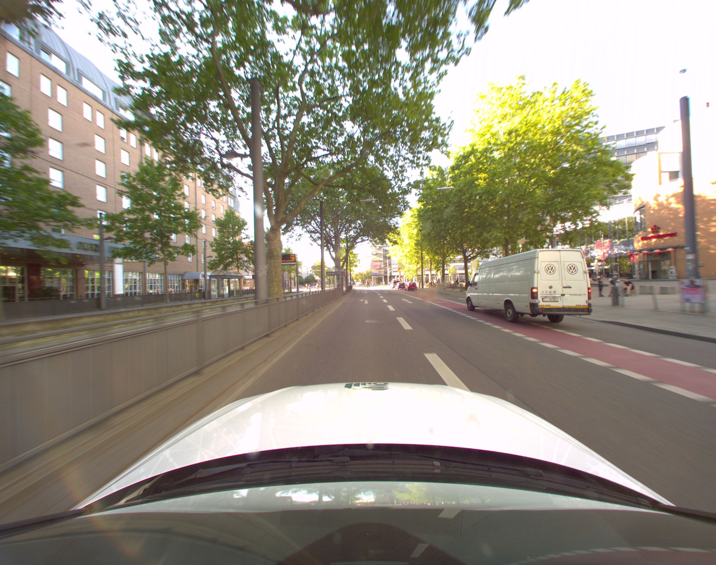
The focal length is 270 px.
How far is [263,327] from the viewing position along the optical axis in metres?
6.35

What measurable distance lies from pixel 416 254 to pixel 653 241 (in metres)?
35.7

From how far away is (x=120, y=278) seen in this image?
31.8 meters

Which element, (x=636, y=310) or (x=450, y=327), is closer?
(x=450, y=327)

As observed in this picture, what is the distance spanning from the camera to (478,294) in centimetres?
1298

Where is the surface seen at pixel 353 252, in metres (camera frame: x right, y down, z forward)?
(-1.96, -6.12, 58.70)

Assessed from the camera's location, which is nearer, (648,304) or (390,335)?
(390,335)

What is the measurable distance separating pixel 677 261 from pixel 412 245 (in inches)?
1433

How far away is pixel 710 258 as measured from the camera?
2818 cm

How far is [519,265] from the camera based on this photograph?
31.6 feet

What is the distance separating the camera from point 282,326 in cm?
821

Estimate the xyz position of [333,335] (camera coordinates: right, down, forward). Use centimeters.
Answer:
(-84, 156, 776)

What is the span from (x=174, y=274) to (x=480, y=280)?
149 feet

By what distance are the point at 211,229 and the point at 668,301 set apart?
198ft

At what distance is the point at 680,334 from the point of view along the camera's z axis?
754 centimetres

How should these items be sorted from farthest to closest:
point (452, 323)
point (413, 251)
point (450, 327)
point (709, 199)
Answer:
point (413, 251) > point (709, 199) > point (452, 323) > point (450, 327)

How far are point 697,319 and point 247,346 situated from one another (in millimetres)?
13848

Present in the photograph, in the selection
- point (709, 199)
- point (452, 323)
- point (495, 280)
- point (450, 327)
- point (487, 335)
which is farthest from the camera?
point (709, 199)

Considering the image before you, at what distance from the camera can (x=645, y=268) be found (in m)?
36.6

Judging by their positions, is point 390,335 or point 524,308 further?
point 524,308

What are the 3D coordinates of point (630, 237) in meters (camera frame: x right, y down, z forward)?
(41.80, -6.62, 41.87)

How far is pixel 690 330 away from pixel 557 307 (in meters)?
3.49

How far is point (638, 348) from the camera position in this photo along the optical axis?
6118mm
